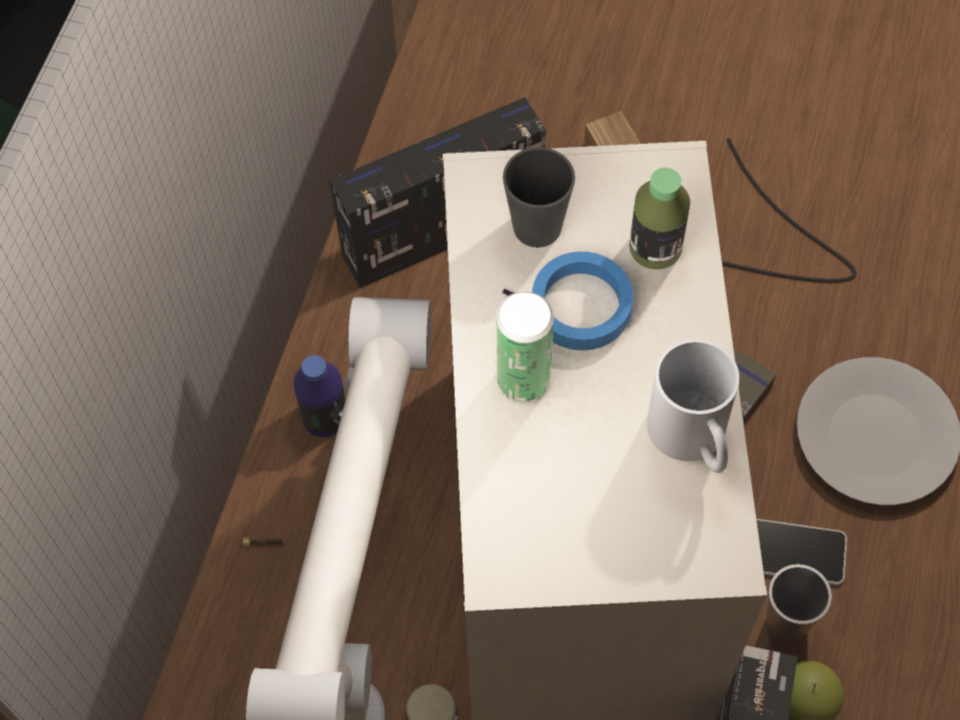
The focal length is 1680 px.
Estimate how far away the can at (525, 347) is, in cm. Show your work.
Actual span ≈ 5.1 cm
Edge pixels: (496, 347), (551, 347)
Span in pixels = 551 - 496 = 55 px
Depth = focal length * actual span / span in pixels = 1680 * 5.1 / 55 = 155.8 cm
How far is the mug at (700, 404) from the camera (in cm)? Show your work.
Actual span ≈ 7.4 cm
Edge pixels: (651, 398), (731, 409)
Span in pixels = sqrt((731 - 651)^2 + (409 - 398)^2) = 81 px
Depth = focal length * actual span / span in pixels = 1680 * 7.4 / 81 = 153.5 cm
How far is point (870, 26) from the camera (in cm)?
249.0
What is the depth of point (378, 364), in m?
1.788
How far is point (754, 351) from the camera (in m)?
2.245
